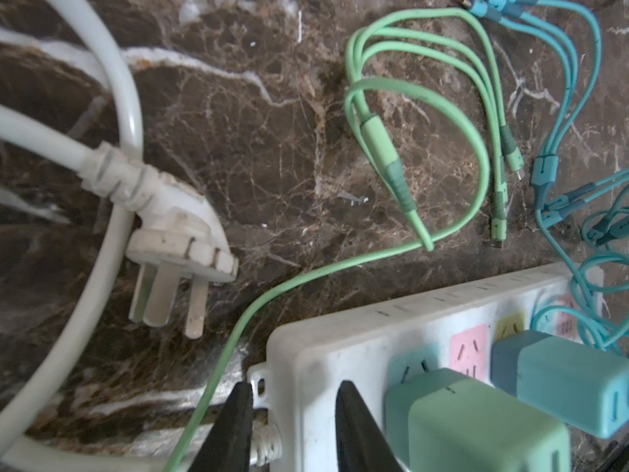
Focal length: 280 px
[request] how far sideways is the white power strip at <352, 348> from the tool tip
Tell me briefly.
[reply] 1 inch right, more or less.
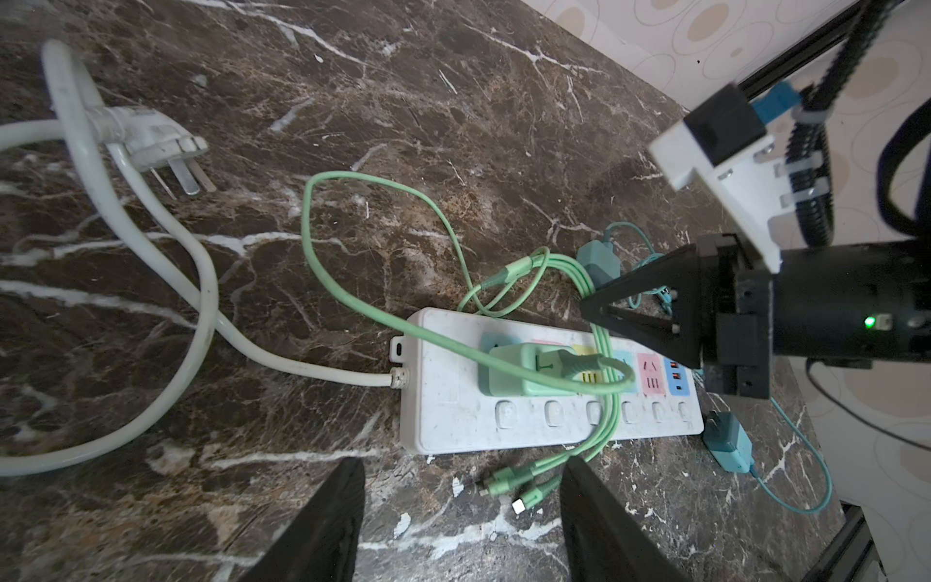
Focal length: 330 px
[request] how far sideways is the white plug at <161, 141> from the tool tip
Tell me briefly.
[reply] 6 inches left, more or less.
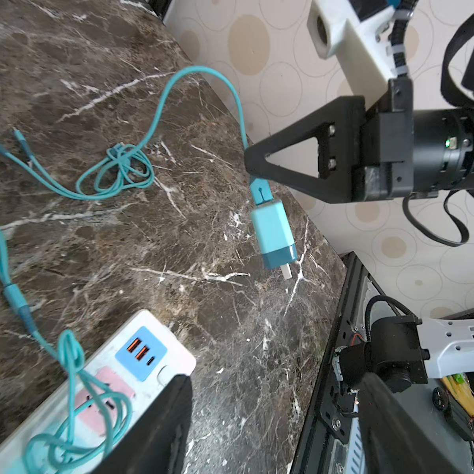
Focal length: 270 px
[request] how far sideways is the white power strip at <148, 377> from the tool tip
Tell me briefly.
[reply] 4 inches left, more or less.
